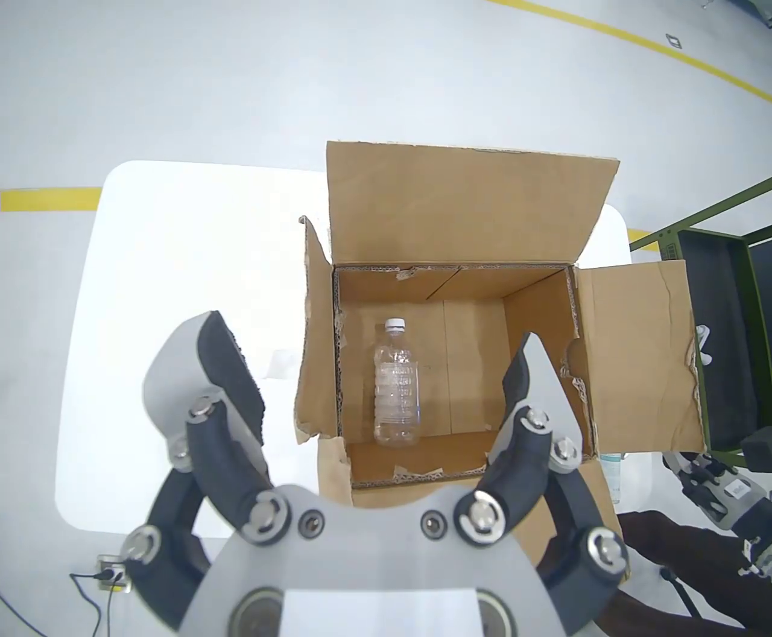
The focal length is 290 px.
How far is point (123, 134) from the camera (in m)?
1.079
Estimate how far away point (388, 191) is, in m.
0.276
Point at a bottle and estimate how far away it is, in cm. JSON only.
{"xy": [398, 414], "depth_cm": 40.6}
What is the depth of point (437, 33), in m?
1.359
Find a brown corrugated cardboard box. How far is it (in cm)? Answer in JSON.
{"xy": [467, 244], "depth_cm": 32.4}
